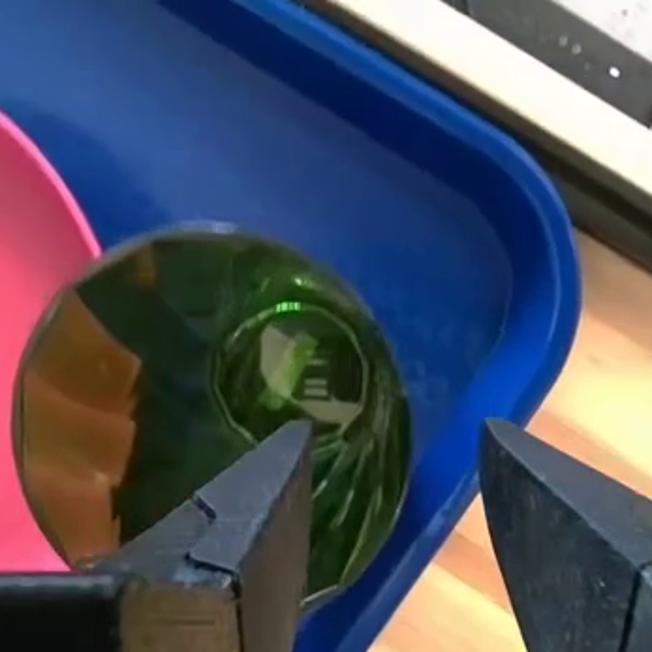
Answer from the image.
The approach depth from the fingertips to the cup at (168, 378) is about 37 mm.
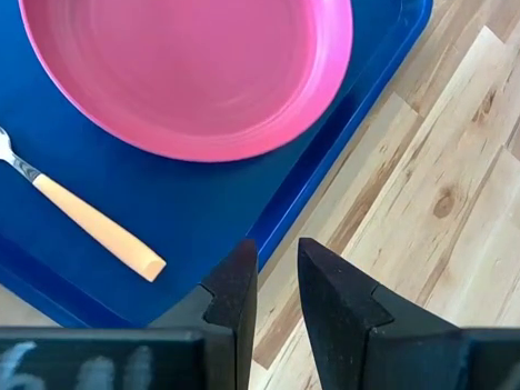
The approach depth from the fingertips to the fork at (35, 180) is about 144 mm.
